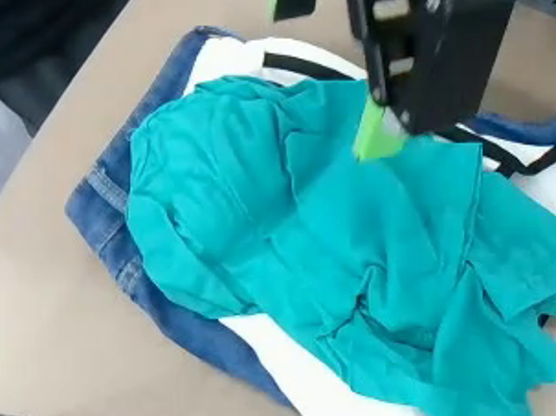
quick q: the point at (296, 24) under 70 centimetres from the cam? yes
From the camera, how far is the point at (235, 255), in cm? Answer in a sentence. The camera is separated from the point at (235, 255) by 39 centimetres.
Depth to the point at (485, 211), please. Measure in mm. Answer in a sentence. From the lens, the point at (485, 211) is about 363 millimetres away.
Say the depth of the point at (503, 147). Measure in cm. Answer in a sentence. In this image, the depth of the point at (503, 147) is roughly 38 centimetres.
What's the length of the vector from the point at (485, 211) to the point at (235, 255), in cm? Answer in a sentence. Measured point to point, the point at (485, 211) and the point at (235, 255) are 15 centimetres apart.
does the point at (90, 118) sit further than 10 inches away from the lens yes
